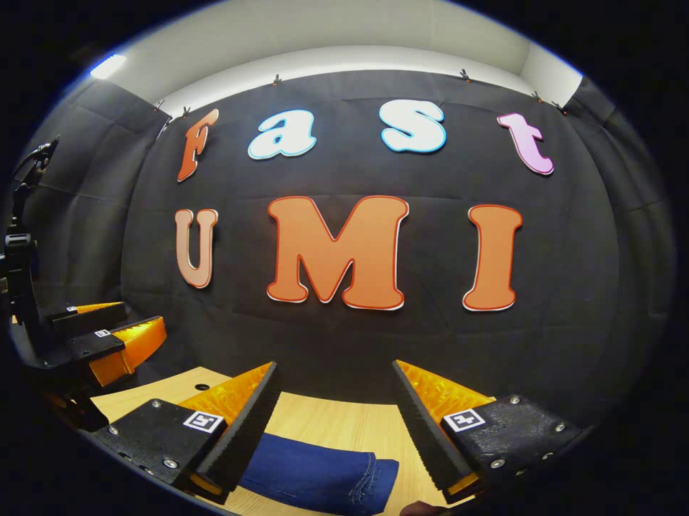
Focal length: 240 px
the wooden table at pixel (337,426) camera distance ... 452 mm
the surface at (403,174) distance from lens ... 521 mm
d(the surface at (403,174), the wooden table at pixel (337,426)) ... 758 mm
